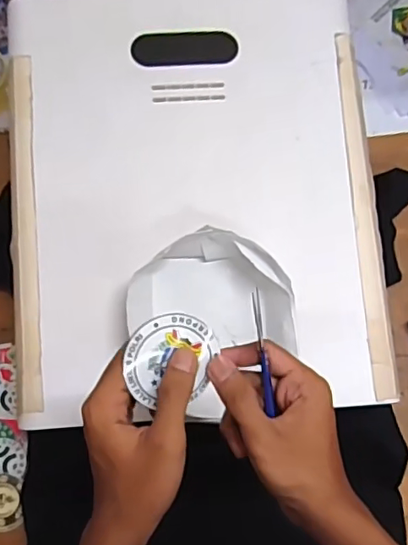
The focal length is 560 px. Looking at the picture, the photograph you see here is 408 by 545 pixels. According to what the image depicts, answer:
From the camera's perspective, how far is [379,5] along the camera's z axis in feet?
3.060

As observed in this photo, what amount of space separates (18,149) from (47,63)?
107mm

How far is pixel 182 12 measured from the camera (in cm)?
70.4

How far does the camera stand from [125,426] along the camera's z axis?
0.360 metres

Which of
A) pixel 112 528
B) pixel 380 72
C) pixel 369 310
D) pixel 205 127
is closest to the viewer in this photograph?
pixel 112 528

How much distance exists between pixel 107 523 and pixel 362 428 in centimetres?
42.4

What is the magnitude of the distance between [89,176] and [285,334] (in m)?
0.282

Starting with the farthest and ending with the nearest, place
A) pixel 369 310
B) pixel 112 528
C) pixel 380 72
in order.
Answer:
pixel 380 72 > pixel 369 310 > pixel 112 528

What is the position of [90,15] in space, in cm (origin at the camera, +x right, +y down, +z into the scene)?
(-13.2, -29.2, 69.6)

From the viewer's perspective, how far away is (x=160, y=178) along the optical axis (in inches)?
25.99

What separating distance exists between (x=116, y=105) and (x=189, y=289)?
23.1 centimetres

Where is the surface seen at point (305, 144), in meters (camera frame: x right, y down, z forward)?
(0.114, -0.141, 0.667)

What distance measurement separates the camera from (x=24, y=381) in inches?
22.46

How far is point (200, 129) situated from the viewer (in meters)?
0.674

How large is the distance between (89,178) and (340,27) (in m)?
0.345

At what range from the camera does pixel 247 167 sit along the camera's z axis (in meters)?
0.668

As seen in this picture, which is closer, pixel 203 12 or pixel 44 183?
pixel 44 183

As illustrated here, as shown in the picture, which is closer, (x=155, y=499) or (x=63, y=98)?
(x=155, y=499)

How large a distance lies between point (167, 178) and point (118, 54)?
15.4 cm

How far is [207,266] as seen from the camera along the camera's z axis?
609mm

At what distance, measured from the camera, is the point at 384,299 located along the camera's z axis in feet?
2.023

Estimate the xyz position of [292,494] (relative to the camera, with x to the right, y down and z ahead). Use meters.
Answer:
(0.058, 0.145, 0.353)

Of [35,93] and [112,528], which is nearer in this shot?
[112,528]
